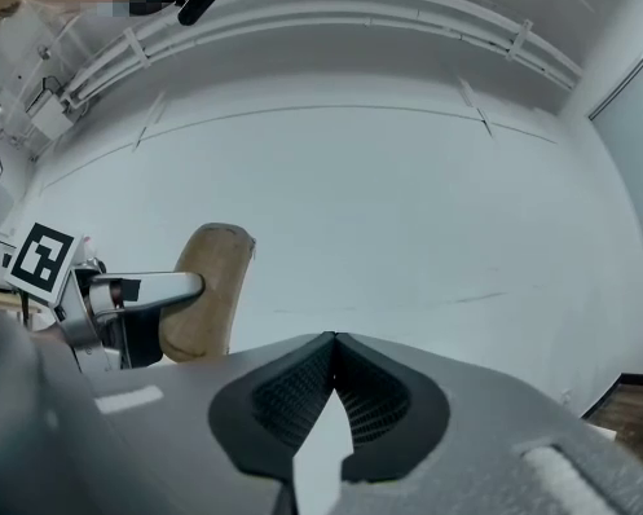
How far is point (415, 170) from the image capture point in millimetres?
791

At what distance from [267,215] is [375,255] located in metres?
0.475

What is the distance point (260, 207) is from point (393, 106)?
0.933 m

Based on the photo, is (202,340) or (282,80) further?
(282,80)

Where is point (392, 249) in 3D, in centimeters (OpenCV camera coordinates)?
(27.5, -3.1, 72.7)

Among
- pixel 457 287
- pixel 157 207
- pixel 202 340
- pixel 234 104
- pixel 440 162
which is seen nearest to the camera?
pixel 202 340

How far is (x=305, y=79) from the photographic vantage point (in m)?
1.008

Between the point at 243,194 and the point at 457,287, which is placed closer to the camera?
the point at 457,287

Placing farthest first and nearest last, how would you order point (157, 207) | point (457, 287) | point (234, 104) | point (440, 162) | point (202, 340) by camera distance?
point (234, 104) > point (157, 207) > point (440, 162) > point (457, 287) > point (202, 340)

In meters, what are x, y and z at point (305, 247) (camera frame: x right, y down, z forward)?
(-0.061, -0.037, 0.759)

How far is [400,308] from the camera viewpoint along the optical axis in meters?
0.678

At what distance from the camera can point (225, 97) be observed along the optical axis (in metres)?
1.027

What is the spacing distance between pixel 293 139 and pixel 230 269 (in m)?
0.904

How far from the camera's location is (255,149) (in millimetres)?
885

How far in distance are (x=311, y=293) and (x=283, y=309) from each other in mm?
119

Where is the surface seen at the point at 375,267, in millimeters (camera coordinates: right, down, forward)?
(204, 38, 719)

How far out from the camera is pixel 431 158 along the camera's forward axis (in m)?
0.800

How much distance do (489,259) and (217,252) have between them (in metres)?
0.958

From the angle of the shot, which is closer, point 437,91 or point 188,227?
point 188,227

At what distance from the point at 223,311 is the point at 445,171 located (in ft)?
3.352

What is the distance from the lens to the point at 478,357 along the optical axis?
59.8cm

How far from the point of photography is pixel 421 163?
79.7cm

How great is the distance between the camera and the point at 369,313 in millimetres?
686
